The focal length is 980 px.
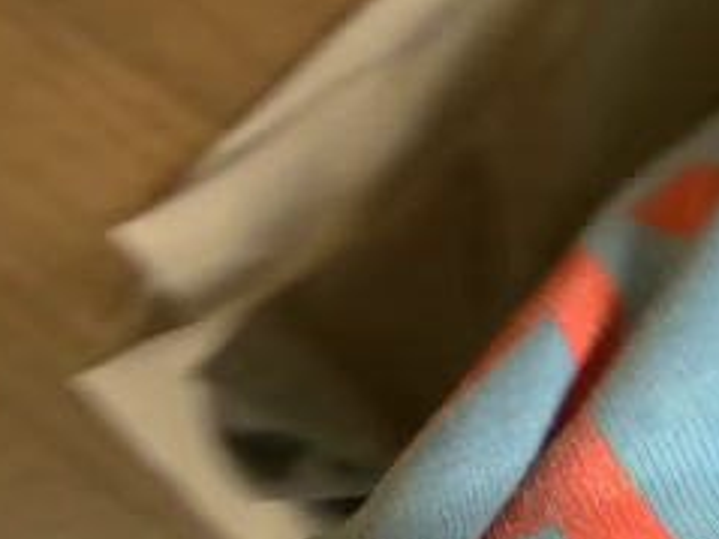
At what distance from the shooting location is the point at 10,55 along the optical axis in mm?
204

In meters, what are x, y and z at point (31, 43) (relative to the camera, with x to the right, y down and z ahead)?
(-0.069, -0.047, 0.204)

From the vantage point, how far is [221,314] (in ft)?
0.632

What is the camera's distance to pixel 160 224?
19.8 cm

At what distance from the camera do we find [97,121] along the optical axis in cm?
20.4

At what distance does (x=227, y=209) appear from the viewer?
0.197 m

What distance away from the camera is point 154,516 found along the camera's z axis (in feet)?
0.657

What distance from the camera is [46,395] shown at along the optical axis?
0.200 m

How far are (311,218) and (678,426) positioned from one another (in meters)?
0.099

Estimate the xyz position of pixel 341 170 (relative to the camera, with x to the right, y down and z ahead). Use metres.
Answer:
(-0.004, -0.020, 0.196)

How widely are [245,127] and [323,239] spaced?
3.0 cm

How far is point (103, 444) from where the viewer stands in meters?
0.200

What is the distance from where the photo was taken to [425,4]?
0.661 ft

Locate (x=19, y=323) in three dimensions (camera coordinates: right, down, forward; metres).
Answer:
(-0.070, 0.011, 0.201)
